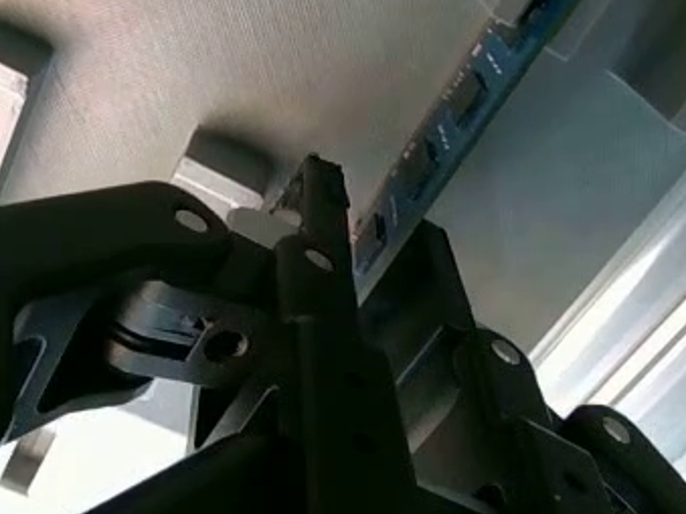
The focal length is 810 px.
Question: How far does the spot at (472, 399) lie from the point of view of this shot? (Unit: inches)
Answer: 4.6 inches

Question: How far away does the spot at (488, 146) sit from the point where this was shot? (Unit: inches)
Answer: 6.4 inches

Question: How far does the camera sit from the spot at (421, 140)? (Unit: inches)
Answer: 6.0 inches

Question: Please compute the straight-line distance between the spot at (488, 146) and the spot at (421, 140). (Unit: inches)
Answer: 0.7 inches

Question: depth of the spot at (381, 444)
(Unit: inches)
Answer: 3.4 inches

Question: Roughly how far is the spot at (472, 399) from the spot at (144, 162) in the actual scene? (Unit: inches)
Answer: 3.3 inches

